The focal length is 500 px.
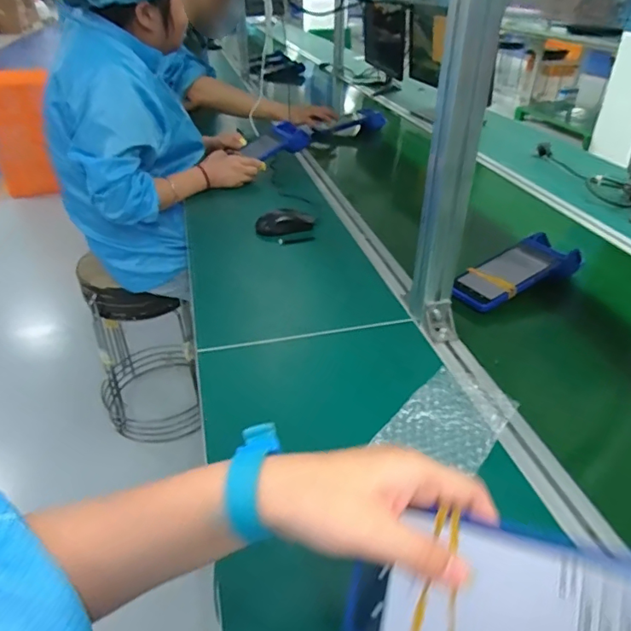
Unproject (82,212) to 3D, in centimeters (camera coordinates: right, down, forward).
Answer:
(-51.3, -22.6, 110.6)

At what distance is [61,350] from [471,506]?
2306 millimetres

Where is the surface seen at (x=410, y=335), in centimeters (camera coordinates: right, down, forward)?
(13.0, 2.7, 68.6)

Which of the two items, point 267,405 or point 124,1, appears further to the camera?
point 124,1

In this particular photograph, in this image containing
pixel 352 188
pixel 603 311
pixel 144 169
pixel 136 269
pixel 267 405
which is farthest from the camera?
pixel 352 188

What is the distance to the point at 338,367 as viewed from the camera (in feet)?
2.273

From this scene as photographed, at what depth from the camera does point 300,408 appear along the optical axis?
2.260ft

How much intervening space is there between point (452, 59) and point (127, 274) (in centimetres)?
88.6

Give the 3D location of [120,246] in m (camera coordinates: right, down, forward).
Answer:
(-0.442, -0.158, 1.141)

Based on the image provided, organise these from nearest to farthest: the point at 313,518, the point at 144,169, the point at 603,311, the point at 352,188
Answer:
the point at 313,518 < the point at 603,311 < the point at 144,169 < the point at 352,188

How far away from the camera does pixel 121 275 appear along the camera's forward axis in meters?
1.161

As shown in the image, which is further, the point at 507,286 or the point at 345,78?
the point at 345,78

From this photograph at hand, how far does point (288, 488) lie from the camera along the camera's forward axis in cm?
27.2

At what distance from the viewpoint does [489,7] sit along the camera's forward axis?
0.483m

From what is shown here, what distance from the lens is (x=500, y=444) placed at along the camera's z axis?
0.514 m

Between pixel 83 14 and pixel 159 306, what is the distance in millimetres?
626

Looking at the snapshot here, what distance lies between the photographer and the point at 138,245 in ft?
3.775

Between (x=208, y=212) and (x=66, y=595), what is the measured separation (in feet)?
2.855

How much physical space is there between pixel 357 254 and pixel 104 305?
0.683 metres

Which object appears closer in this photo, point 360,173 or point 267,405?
point 267,405

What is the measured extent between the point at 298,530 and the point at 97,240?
1.030 meters

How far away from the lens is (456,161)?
56.6 cm

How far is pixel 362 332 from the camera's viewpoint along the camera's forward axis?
0.690 m
